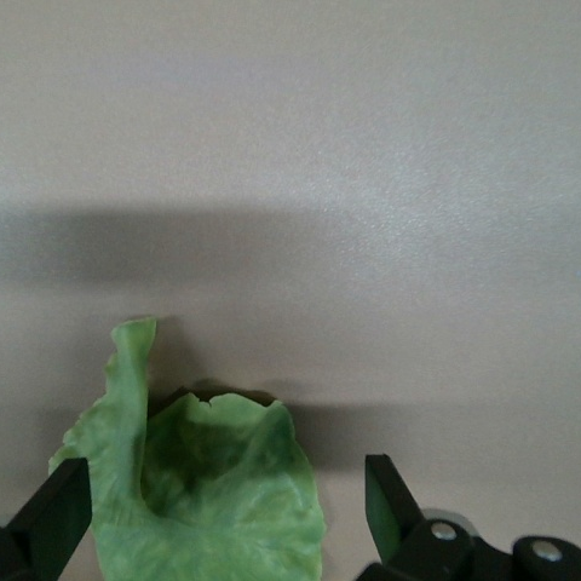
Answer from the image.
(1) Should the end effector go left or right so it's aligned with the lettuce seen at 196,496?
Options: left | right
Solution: left
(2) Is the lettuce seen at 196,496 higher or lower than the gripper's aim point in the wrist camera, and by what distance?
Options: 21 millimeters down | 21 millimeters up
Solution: 21 millimeters down
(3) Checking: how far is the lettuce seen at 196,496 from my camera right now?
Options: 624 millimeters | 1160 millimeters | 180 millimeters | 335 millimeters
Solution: 180 millimeters
